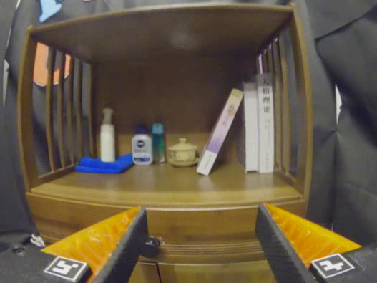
Would you say the dark knob at pixel (151,246) or point (62,77) is farther from the camera?
point (62,77)
Estimate the distance from the camera to point (256,260).
about 35.8 cm
How far is the dark knob at pixel (151,246) away from point (124,5)?
about 123.0 cm
Quick one: point (211,75) nearer the lens than point (124,5)? Write 1 for yes and 0 for no.
1
Give me the range from the camera to point (307,29).
about 91.9 cm
How far does point (352,13) lie from the point of view of this shot?
about 59.2 cm
Report the depth value at point (70,190).
about 42.3 cm
How far does point (256,260) sit from point (62,77)?
about 64.3 cm
